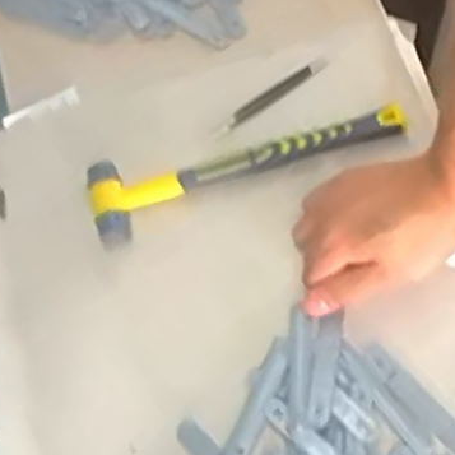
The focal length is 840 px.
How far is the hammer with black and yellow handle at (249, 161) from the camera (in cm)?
64.1
